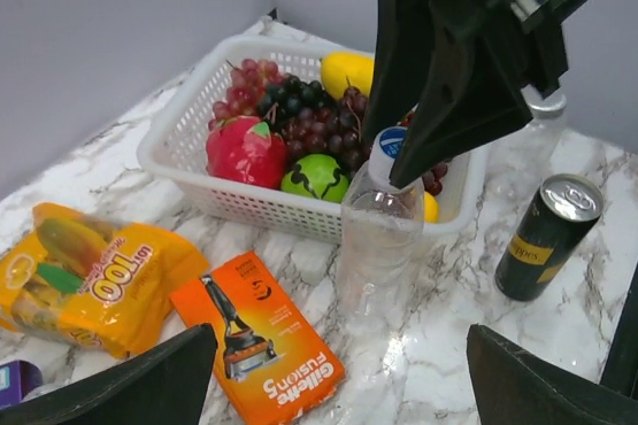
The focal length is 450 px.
Would the NumPy slice img[:, :img.shape[1] // 2] include the metal lid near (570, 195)? Return JSON.
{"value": "no"}
Does the part of the white basket near (173, 147) lie within pixel columns 0 to width / 2? Return JSON.
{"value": "yes"}
